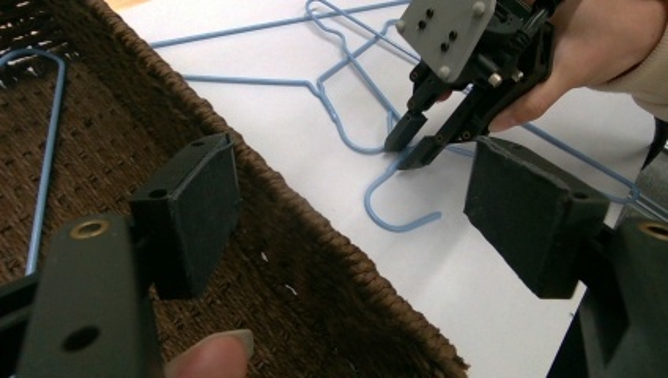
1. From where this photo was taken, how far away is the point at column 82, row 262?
0.063 m
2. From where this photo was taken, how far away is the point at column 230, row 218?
0.105 m
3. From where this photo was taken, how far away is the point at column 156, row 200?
0.072 m
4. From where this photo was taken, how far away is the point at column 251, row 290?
0.224 m
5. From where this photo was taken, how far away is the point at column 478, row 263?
0.264 m
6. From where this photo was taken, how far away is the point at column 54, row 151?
0.255 m
